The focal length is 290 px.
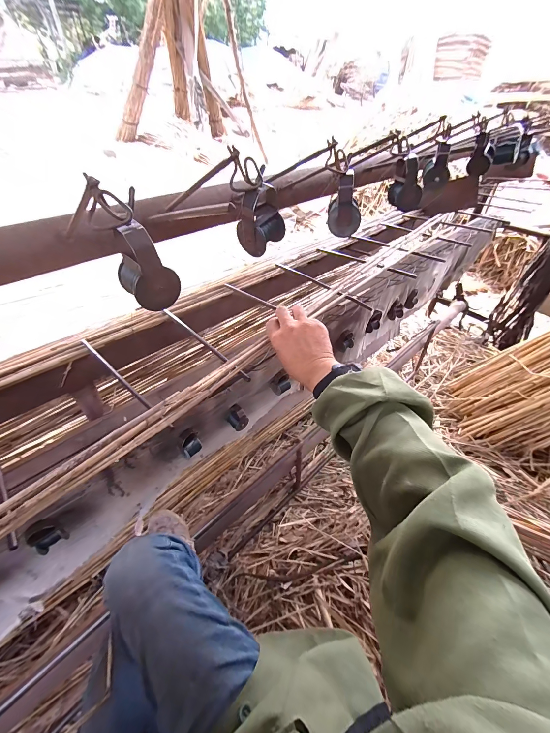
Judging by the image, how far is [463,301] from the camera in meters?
1.792

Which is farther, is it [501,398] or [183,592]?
[501,398]

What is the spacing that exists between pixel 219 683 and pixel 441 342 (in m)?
2.023

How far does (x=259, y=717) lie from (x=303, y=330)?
46.4cm

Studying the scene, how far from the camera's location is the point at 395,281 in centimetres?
101.7

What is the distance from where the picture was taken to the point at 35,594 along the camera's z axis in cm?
59.5

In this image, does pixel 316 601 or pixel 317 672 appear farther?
pixel 316 601

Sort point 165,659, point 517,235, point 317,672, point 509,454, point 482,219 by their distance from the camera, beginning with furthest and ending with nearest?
point 517,235 > point 482,219 > point 509,454 > point 317,672 > point 165,659

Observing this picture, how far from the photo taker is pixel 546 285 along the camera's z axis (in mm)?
1506

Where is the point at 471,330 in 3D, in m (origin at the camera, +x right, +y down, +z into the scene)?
(1.338, -0.243, 1.953)

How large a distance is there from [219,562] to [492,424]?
1297 millimetres

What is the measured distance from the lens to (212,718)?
331mm

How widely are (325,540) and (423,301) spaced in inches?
45.34

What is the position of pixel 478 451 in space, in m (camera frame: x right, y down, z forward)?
(0.928, 0.386, 1.305)

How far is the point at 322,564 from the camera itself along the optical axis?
3.105ft

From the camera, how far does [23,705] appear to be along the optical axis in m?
0.636

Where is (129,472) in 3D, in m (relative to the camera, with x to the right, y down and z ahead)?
(-0.322, 0.233, 0.633)

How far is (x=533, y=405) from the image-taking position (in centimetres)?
120.4

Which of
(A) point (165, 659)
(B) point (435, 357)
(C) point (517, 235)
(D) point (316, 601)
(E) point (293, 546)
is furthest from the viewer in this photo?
(C) point (517, 235)

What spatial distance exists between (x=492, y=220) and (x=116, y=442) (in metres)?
1.871

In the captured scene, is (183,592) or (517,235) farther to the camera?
(517,235)

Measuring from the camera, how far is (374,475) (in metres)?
0.282

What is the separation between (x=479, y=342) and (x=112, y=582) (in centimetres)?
211.7
